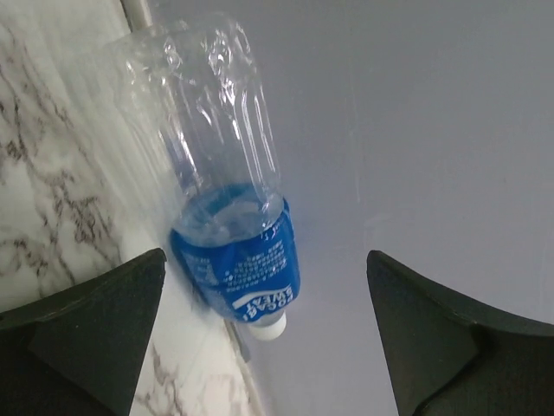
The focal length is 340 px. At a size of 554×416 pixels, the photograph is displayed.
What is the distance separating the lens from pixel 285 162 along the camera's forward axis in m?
0.226

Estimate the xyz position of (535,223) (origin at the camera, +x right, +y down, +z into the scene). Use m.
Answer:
(0.159, 0.007, 0.209)

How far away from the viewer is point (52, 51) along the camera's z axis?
12.7 centimetres

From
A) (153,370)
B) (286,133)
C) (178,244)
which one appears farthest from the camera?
(286,133)

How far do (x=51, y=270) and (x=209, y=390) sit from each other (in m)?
0.140

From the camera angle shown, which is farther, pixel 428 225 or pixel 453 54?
pixel 428 225

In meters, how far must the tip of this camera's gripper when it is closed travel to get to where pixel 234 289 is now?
0.051

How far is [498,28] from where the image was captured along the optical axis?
0.173 meters

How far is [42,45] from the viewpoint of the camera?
12.3cm

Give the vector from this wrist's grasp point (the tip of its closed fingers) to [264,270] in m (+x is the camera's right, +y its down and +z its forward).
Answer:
(-0.002, 0.014, 0.041)

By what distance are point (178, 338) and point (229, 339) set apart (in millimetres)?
73

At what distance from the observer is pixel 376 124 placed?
205mm

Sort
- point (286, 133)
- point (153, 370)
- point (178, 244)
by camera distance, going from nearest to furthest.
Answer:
point (153, 370)
point (178, 244)
point (286, 133)

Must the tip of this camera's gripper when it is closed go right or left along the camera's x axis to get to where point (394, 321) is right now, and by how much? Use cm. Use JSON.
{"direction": "right", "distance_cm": 4.4}

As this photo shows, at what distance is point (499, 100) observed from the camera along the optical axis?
18.6 centimetres

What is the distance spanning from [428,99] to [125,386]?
0.659ft

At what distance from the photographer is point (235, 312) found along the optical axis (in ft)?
0.670

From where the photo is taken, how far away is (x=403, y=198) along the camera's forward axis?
22.0cm

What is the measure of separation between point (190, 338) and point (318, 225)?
4.35 inches

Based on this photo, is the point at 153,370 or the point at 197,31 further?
the point at 197,31

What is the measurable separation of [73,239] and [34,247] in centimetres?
1.6

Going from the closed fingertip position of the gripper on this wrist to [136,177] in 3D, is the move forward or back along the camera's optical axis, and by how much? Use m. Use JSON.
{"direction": "forward", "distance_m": 0.019}

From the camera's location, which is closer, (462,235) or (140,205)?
(140,205)

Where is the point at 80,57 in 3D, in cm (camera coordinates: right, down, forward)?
(-8.3, -6.5, 14.0)

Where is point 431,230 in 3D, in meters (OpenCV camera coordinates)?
(0.101, 0.012, 0.225)

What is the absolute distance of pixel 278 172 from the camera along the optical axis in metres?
0.230

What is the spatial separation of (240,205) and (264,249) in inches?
1.13
